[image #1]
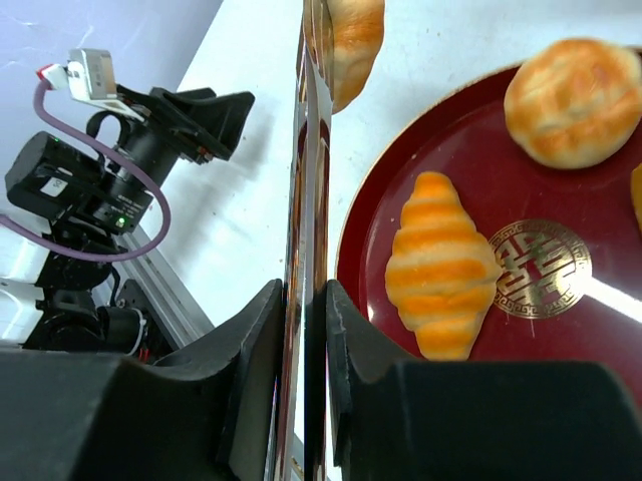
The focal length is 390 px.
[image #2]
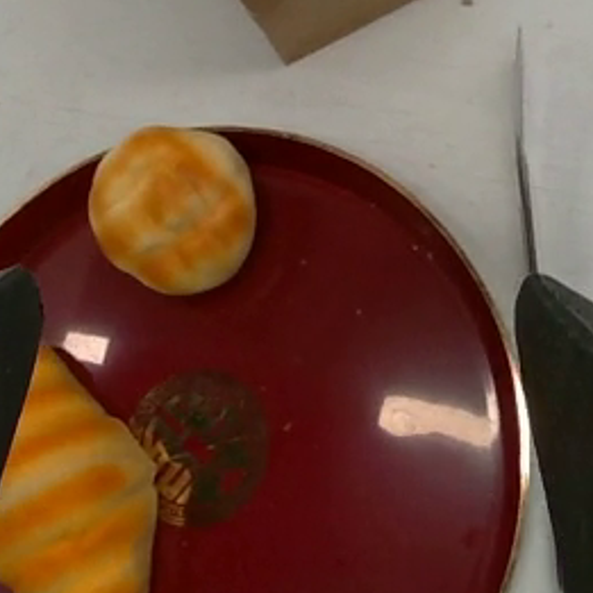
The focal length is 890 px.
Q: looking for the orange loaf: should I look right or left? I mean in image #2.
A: left
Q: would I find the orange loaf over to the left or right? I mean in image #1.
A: right
